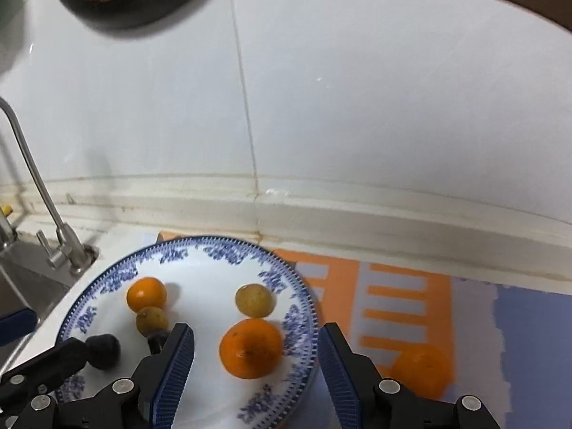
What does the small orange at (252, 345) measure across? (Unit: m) Roughly 0.039 m
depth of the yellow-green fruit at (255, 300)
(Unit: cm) Roughly 21.0 cm
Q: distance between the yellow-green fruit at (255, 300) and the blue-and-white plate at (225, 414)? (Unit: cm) Roughly 8.4 cm
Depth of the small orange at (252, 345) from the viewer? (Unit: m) Roughly 0.169 m
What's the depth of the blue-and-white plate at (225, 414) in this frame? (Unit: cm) Roughly 16.0 cm
